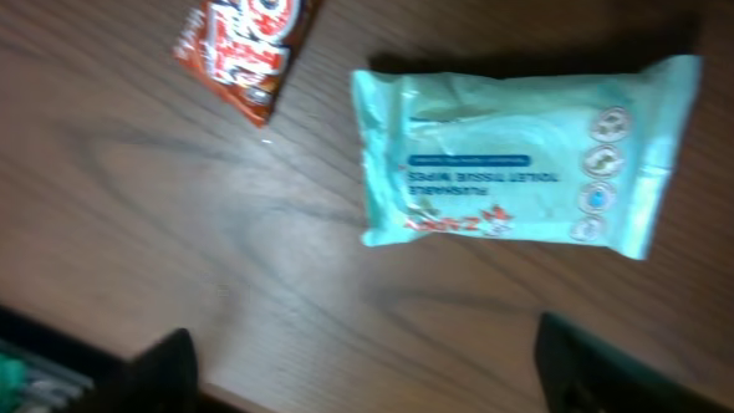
Question: What's the distance to the surface at 169,342 from the camera position? Tell me briefly.
Answer: Depth: 8.4 cm.

Question: If you stretched a string from the surface at 503,129 straight to the surface at 202,209, how long would it be? Tell me briefly.
Answer: Around 16.5 cm, point to point.

Question: Check which of the surface at 500,62 and the surface at 215,162 is farther from the camera. Tell me briefly.
Answer: The surface at 215,162 is deeper.

Question: Estimate depth: the surface at 246,180. Tell me briefly.
Answer: Approximately 21.6 cm.

Question: Of the two, the surface at 503,129 and the surface at 202,209, which is closest to the camera? Tell me briefly.
Answer: It looks like the surface at 503,129 is nearer.

Question: Any idea how far the surface at 162,157 is from the surface at 169,342? Tell me briefly.
Answer: approx 15.8 cm

Question: 40 cm — is the surface at 162,157 closer than that to the camera? True or false?
Answer: true

